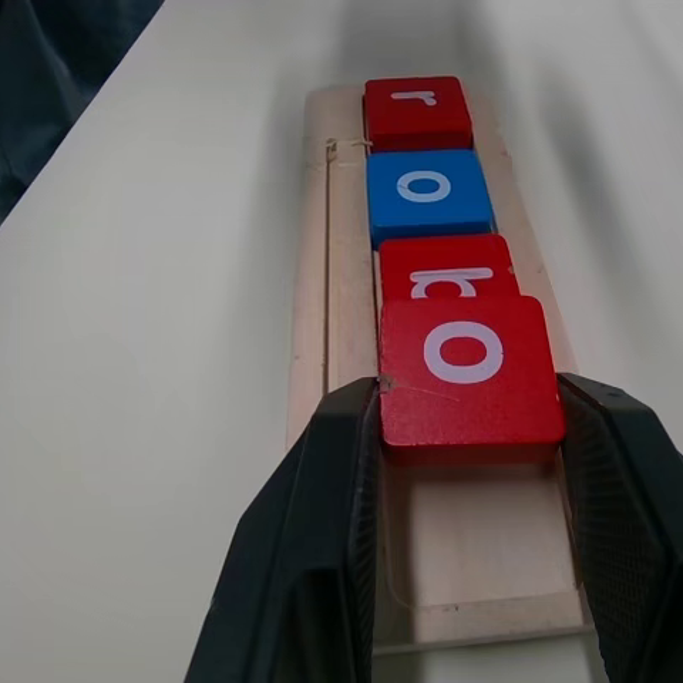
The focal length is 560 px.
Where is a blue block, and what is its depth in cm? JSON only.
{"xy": [423, 192], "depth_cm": 13.4}
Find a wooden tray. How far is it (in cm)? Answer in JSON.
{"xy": [473, 541], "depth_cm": 9.6}
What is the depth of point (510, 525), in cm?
9.8
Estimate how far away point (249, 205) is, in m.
0.17
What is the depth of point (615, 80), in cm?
20.9
